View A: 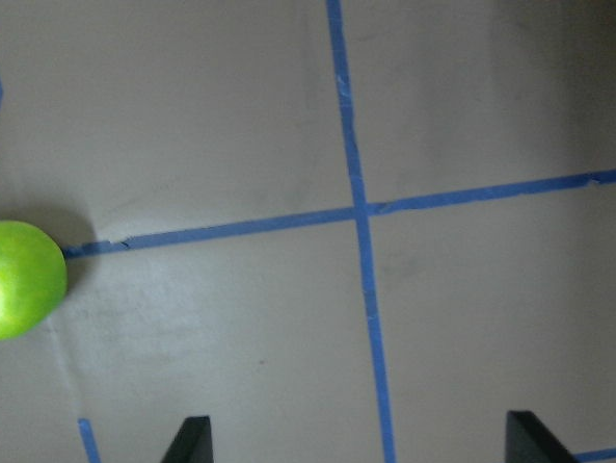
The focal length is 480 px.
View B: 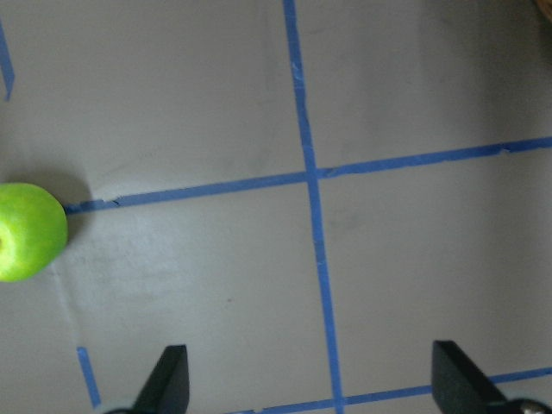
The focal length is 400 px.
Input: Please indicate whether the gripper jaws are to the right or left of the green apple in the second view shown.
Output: right
